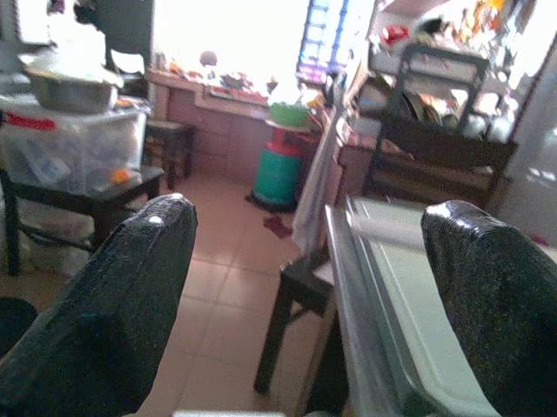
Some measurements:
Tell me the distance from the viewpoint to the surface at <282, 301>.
0.92 metres.
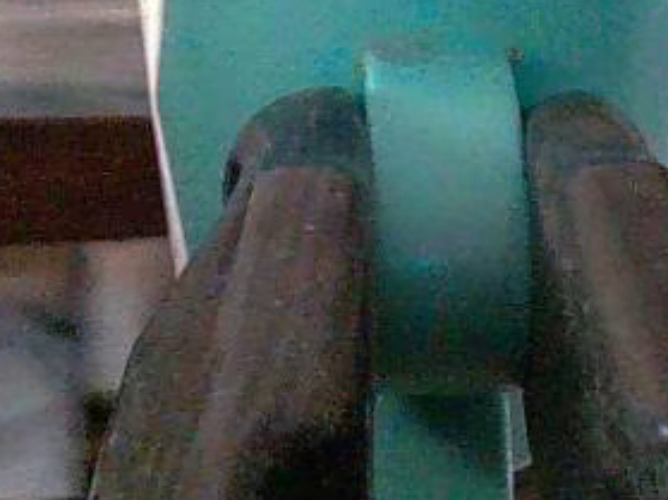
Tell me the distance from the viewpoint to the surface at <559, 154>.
0.08 metres.
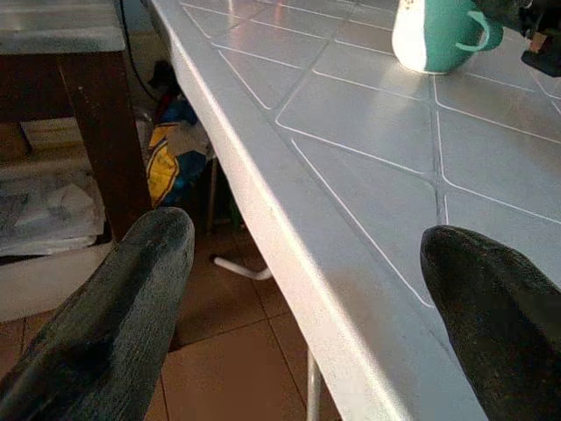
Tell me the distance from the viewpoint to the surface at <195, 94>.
0.31 metres.
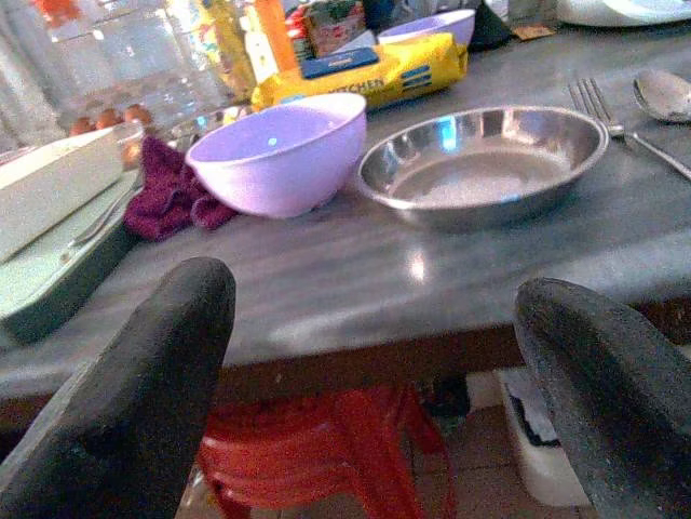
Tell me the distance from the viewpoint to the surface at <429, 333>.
0.22 metres.
